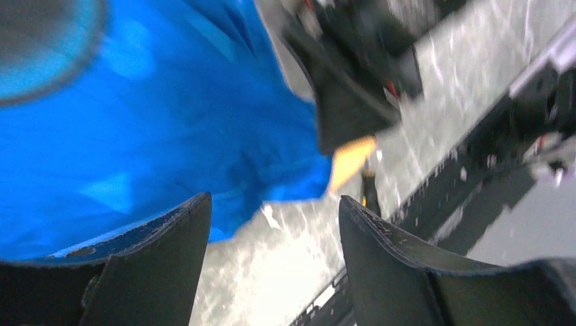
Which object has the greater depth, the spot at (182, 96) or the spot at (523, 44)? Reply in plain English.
The spot at (523, 44), I'd say.

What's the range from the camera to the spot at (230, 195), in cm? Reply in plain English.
Approximately 22.6cm.

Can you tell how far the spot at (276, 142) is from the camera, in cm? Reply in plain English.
The spot at (276, 142) sits about 22.6cm away.

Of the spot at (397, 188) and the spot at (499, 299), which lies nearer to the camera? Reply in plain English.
The closer one is the spot at (499, 299).

